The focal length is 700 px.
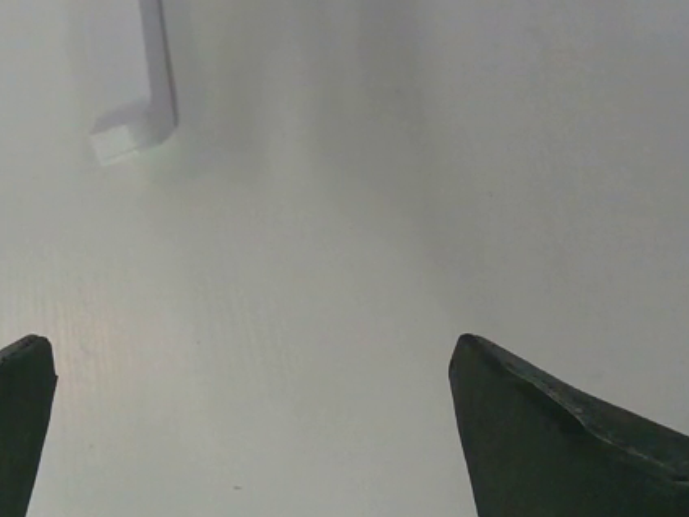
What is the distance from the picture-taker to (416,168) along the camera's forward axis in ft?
0.894

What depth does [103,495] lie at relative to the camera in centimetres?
26.9

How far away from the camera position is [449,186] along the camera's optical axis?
268mm

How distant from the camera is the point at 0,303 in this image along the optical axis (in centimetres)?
30.1

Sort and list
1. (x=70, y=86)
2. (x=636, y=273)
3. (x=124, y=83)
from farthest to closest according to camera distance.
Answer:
(x=70, y=86) → (x=124, y=83) → (x=636, y=273)

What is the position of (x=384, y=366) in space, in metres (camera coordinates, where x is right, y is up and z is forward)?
(0.013, -0.039, 0.257)

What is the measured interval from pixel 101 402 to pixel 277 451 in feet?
0.258

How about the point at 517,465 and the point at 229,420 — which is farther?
the point at 229,420

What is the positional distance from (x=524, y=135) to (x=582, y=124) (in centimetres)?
2.0

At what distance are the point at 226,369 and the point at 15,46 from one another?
0.202 m

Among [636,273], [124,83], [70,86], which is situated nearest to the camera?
[636,273]

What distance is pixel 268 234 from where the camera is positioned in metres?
0.280

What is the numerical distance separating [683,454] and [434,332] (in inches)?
6.60

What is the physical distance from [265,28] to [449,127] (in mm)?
93

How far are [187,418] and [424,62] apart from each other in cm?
16.8

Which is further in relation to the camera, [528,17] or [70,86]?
[70,86]

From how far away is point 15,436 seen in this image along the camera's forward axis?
0.387 ft

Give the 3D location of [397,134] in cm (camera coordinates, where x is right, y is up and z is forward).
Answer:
(1.9, 4.8, 27.8)

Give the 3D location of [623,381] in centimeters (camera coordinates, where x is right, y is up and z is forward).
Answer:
(9.0, -4.0, 24.0)

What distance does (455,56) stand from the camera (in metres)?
0.280

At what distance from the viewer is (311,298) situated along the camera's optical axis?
26.9 cm

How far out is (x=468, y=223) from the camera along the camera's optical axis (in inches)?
10.36

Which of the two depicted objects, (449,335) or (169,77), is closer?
(449,335)
